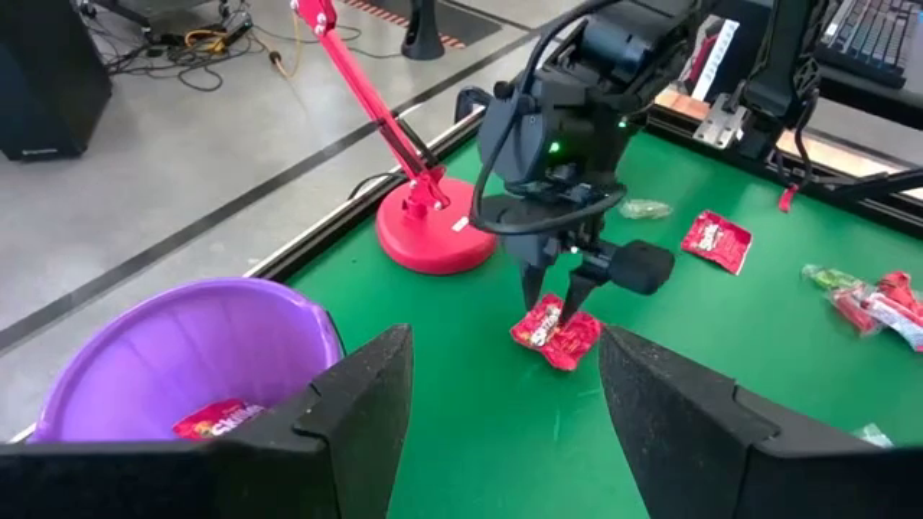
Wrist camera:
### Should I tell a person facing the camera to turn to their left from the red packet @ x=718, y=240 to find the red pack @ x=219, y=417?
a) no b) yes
a

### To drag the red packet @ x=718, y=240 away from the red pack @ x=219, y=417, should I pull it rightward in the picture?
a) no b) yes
b

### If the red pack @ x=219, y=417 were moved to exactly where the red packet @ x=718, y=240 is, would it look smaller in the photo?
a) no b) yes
b

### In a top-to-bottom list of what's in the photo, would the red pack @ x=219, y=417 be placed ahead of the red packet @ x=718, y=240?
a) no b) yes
a

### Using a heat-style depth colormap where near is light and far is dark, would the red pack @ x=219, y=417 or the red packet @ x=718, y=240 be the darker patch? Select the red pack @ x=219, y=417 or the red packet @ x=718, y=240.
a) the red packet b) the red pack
a

